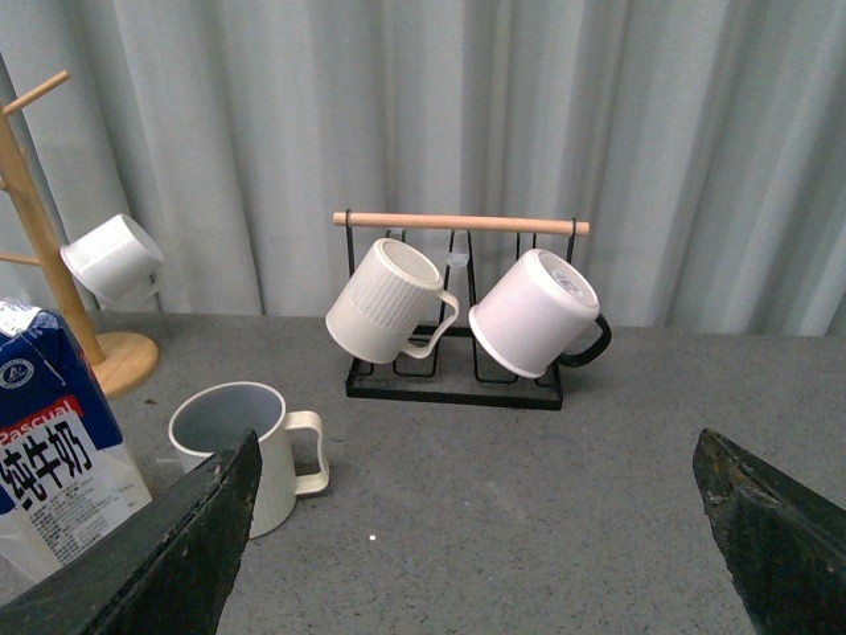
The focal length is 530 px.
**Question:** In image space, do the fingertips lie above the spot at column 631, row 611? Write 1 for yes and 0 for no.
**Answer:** 1

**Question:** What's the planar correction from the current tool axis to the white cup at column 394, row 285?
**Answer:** left by 3.5 centimetres, down by 13.6 centimetres

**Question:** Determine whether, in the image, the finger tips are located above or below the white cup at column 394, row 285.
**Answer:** below

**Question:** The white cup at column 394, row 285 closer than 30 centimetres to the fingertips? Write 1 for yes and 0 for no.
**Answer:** 0

